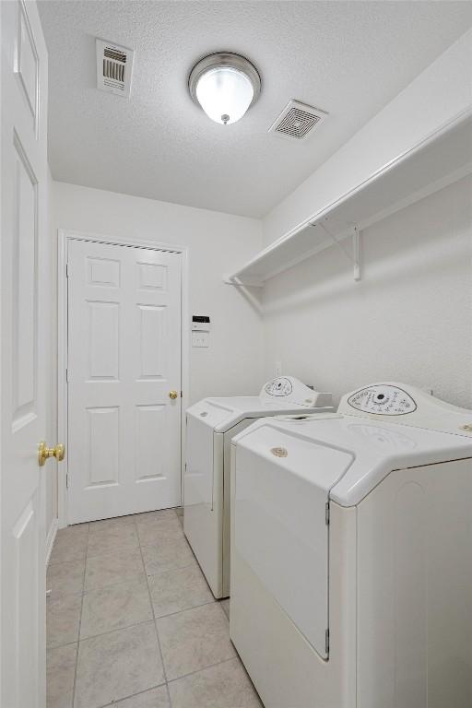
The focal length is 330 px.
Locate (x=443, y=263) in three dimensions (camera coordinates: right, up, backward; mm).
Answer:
(913, 399, -1464)

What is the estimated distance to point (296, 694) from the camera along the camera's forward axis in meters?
0.97

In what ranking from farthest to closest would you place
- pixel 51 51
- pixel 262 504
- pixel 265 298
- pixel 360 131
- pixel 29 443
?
pixel 265 298 > pixel 360 131 > pixel 51 51 > pixel 262 504 > pixel 29 443

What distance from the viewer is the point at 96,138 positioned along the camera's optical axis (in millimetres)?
1998

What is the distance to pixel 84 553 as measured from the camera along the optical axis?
6.93ft

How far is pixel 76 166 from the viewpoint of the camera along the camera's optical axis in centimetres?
229

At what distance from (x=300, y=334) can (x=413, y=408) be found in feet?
4.15

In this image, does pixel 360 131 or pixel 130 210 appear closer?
pixel 360 131

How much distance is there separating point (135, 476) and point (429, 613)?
2229 mm

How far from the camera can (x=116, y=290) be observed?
8.66 ft

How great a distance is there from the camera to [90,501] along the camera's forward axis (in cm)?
254

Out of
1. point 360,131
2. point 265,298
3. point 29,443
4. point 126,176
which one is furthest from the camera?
point 265,298

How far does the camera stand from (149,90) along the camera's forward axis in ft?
5.33

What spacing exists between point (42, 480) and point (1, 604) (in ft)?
1.42

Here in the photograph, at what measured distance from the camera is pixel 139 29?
1333 millimetres

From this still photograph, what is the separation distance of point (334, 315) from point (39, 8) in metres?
1.95

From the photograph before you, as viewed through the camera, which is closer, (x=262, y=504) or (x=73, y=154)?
(x=262, y=504)

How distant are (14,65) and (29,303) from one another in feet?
1.61

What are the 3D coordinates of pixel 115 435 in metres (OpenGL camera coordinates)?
(-0.95, -0.64, -2.62)

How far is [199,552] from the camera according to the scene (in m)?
1.96

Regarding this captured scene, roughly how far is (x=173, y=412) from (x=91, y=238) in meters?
1.52

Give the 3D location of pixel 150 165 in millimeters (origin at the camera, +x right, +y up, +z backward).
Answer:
(-582, 1287, -2275)

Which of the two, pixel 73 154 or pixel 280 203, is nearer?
pixel 73 154
